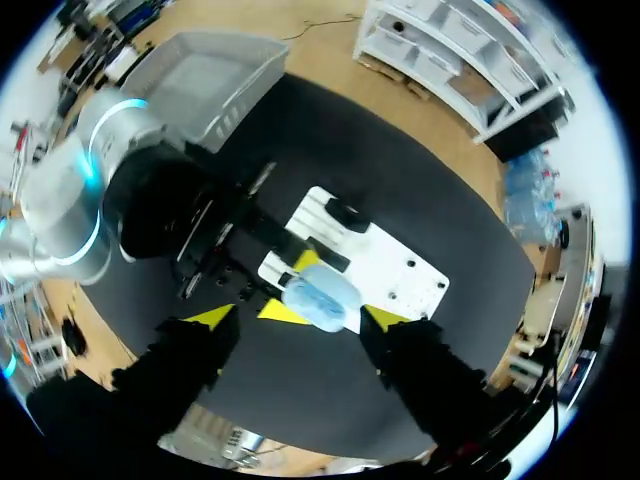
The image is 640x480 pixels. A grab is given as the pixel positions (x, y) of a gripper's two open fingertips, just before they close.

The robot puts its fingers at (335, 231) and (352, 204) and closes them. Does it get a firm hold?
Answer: Yes

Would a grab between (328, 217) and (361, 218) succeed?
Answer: No

